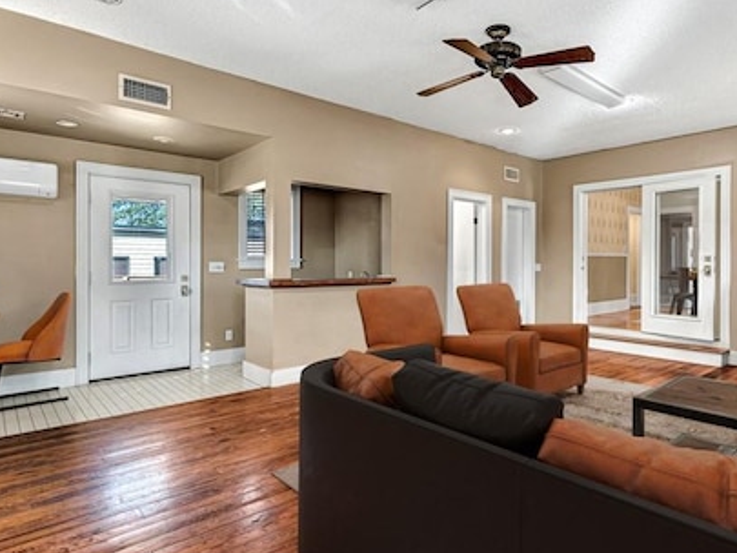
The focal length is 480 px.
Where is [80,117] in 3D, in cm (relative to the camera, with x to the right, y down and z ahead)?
(-222, -125, 400)

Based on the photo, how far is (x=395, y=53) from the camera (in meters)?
3.63

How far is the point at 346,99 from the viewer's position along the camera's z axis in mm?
4730

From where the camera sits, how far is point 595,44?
327 centimetres

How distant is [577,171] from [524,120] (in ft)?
6.57

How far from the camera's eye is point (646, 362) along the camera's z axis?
5.21 m

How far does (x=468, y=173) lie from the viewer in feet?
20.0

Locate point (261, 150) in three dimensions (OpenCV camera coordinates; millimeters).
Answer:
(-994, -1219, 4702)

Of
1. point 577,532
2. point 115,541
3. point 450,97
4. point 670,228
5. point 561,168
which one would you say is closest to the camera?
point 577,532

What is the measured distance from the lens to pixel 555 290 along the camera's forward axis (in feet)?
22.6

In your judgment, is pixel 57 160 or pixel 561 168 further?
pixel 561 168

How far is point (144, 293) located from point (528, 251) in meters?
5.04

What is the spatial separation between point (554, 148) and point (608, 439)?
240 inches

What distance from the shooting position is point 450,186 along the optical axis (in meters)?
5.91

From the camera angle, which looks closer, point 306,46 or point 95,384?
point 306,46

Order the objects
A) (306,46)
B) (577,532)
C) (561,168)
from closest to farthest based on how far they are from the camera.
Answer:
(577,532)
(306,46)
(561,168)

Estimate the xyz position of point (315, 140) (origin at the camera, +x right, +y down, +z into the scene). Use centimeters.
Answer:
(-49, -134, 477)

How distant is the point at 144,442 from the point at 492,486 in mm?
2907

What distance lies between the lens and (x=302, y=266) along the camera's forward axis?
6.25 meters

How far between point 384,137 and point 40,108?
3.01 meters

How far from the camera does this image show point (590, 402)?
12.2ft

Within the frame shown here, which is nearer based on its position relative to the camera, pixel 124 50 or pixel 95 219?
pixel 124 50

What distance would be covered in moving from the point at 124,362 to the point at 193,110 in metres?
2.60
